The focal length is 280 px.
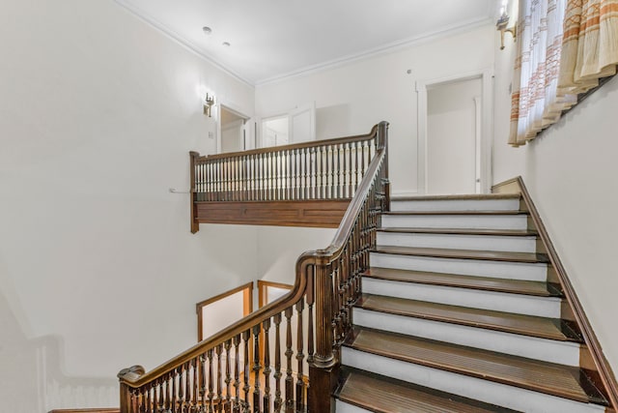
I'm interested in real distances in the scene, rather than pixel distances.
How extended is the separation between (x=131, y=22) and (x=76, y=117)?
56.4 inches

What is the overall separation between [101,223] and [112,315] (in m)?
1.06

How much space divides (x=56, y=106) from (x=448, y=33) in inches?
194

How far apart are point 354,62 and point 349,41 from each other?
18.2 inches

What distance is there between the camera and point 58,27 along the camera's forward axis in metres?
2.77

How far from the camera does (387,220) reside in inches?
110

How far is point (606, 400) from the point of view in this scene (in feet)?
3.95

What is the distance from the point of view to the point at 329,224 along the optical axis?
330 cm

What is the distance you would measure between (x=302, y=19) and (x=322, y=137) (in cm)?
183

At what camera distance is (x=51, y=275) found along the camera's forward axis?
107 inches

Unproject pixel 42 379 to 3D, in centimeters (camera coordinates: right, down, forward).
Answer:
(-250, 163, 262)

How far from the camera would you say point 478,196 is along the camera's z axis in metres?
2.65

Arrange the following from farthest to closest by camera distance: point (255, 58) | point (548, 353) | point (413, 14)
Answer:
1. point (255, 58)
2. point (413, 14)
3. point (548, 353)

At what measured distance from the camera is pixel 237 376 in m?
1.70

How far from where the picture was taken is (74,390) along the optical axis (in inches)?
113

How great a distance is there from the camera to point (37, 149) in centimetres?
262

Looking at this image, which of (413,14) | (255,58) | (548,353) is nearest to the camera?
(548,353)

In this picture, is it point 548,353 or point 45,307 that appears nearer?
point 548,353

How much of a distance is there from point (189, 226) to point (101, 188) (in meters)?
1.30

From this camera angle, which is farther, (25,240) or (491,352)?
(25,240)

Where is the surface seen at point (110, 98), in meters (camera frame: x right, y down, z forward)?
(-2.27, -1.24, 3.19)

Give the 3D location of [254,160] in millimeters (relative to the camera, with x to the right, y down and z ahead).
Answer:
(-746, -634, 3809)

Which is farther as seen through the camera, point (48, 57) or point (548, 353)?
point (48, 57)
